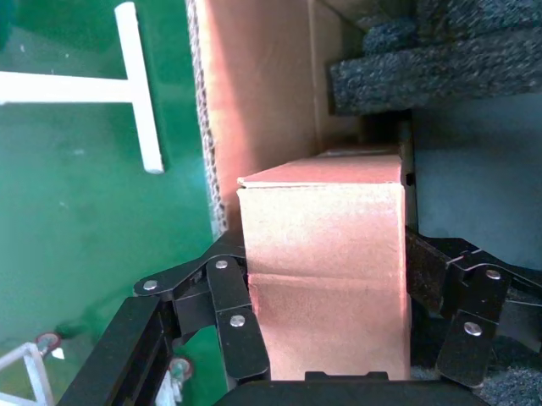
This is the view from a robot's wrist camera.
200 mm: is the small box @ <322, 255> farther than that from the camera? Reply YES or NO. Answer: NO
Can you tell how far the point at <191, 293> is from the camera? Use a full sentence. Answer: The camera is separated from the point at <191, 293> by 119 mm.
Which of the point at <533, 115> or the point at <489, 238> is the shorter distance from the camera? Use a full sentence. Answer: Weighing the point at <533, 115> against the point at <489, 238> for camera distance, the nearer is the point at <533, 115>.
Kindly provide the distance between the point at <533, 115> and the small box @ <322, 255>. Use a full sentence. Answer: The vector from the point at <533, 115> to the small box @ <322, 255> has a length of 293 mm.
